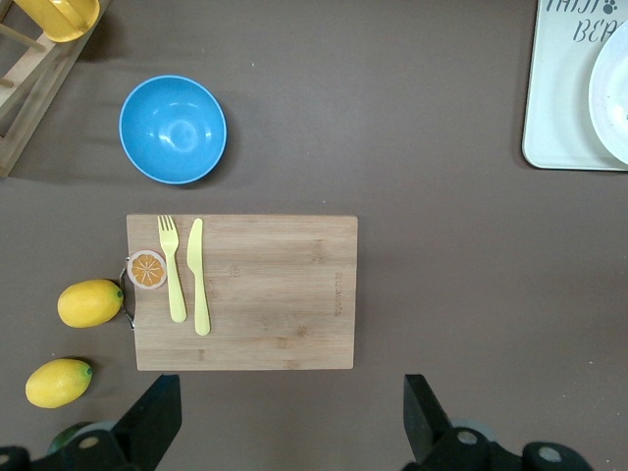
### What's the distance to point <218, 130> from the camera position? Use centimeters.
Its depth is about 50.9 cm.

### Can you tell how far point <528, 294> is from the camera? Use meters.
It's 0.597 m away.

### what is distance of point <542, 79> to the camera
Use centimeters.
Its depth is about 54.7 cm.

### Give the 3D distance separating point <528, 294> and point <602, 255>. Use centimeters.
Somewhere around 13.2 cm.

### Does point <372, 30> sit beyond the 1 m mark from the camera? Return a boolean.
false

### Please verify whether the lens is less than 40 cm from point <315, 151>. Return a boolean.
false

